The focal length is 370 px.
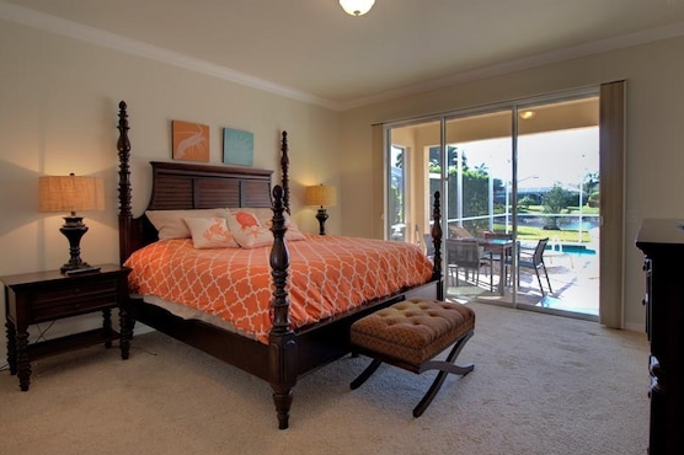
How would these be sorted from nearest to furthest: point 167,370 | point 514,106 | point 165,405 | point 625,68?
point 165,405 < point 167,370 < point 625,68 < point 514,106

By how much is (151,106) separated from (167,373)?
251 cm

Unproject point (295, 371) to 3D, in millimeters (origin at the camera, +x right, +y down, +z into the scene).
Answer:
(-262, 824, 2145)

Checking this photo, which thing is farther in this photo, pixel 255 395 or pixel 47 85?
pixel 47 85

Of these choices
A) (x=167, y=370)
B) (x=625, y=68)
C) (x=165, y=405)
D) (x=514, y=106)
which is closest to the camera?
(x=165, y=405)

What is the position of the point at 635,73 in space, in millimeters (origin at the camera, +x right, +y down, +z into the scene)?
(2749, -1446, 3406)

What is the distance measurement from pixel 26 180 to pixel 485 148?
15.0 ft

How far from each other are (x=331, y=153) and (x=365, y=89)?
112 centimetres

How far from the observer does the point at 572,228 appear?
404 cm

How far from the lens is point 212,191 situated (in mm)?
4134

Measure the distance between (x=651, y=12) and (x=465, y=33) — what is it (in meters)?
1.45

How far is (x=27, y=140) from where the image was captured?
3007 millimetres

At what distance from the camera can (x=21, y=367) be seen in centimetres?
252

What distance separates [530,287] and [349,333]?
9.46ft

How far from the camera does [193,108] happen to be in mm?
4022

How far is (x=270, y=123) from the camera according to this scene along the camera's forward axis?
15.7 feet

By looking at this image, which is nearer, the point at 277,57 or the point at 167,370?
the point at 167,370

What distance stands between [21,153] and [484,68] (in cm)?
446

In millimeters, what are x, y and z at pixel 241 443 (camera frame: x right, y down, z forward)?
(-521, 1125, 1972)

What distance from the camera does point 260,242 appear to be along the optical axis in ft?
11.5

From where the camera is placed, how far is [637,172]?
11.3ft

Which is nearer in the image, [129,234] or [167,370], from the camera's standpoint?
[167,370]

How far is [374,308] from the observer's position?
278 cm
